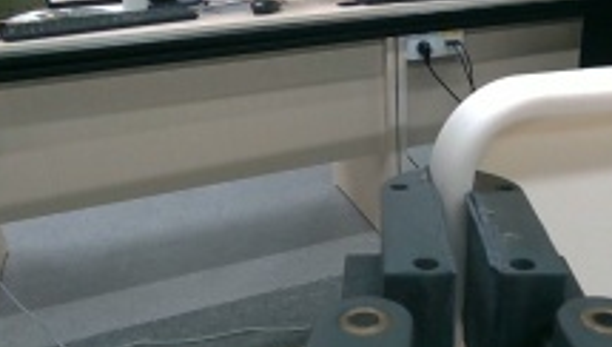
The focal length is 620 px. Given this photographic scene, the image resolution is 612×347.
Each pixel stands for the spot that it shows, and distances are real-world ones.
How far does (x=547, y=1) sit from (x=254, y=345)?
3.454 ft

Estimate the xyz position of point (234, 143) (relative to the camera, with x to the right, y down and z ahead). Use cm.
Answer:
(-17.8, -7.8, 166.3)

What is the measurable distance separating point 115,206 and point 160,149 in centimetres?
88.5

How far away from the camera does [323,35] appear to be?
1.157 m

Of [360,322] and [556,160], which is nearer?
[360,322]

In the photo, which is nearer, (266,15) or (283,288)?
(266,15)

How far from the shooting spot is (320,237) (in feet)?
6.643

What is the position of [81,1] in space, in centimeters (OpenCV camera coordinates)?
(-58.6, -45.7, 174.3)

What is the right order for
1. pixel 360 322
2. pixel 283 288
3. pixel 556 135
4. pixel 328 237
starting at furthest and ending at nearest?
pixel 328 237, pixel 283 288, pixel 556 135, pixel 360 322

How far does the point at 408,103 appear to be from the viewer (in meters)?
1.709

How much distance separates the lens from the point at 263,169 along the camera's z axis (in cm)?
171.4

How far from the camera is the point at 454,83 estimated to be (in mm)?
1692

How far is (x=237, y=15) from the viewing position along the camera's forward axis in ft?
4.912

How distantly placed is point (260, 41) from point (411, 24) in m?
0.277

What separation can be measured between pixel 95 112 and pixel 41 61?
49.9cm

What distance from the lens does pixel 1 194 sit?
154.8 cm

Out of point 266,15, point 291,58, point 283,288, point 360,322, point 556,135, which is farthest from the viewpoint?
point 283,288

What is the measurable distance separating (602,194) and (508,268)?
0.305 feet

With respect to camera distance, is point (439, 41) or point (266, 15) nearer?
point (266, 15)

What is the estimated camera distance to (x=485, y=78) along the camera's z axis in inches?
67.90

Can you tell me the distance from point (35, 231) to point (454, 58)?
61.31 inches

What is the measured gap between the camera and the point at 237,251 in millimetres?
2006

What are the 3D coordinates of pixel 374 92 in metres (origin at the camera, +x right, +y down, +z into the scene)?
(0.193, -0.222, 1.691)
